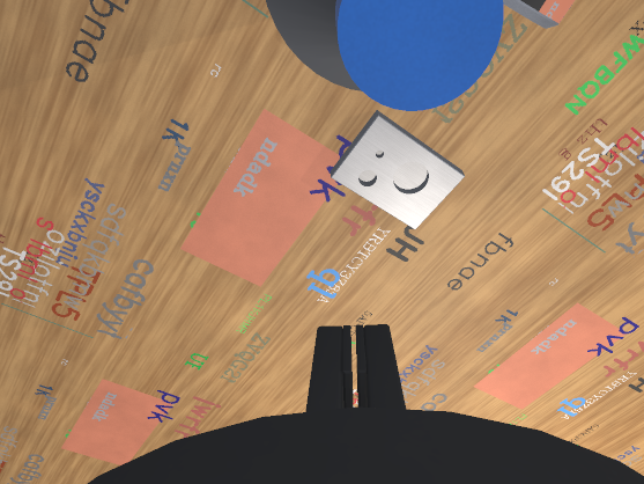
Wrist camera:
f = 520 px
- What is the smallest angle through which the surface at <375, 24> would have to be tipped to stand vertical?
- 90 degrees
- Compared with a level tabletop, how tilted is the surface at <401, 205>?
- 0 degrees
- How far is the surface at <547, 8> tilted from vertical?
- 73 degrees
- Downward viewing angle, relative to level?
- 55 degrees
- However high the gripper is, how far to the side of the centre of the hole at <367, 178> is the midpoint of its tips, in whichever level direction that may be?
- 3 inches
